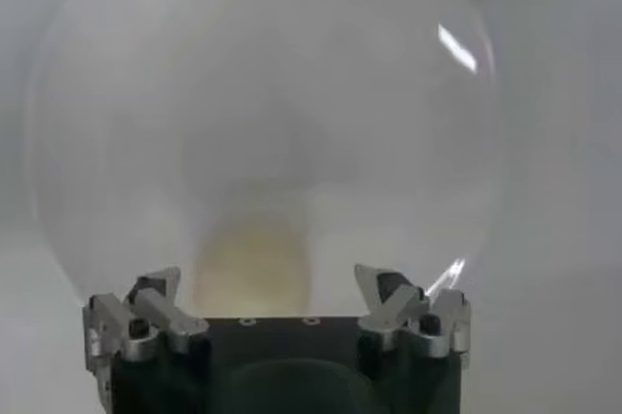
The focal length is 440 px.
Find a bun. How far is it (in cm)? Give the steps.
Pixel: (252, 263)
Edge pixels: (197, 267), (307, 267)
Size in pixels = 307 - 197 = 110 px
Actual size ≈ 7.6 cm
Distance = focal length × actual size / size in pixels = 440 × 7.6 / 110 = 30.4 cm
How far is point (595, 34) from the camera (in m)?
0.336
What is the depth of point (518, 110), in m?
0.328
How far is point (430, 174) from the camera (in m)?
0.319
